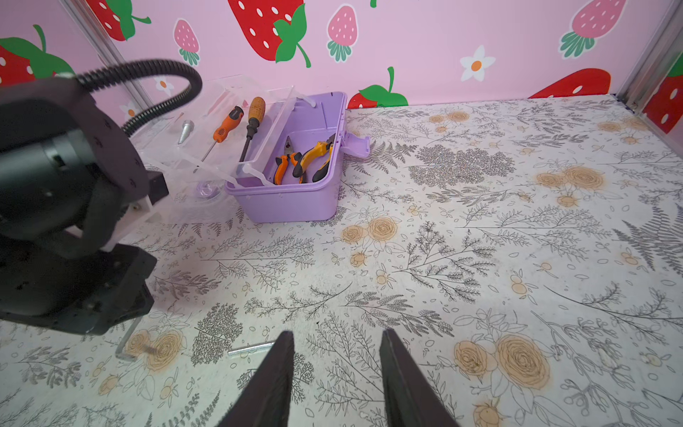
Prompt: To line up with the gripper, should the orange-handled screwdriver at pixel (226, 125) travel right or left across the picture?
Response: right

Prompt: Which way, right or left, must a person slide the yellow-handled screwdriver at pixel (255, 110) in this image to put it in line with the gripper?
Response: right

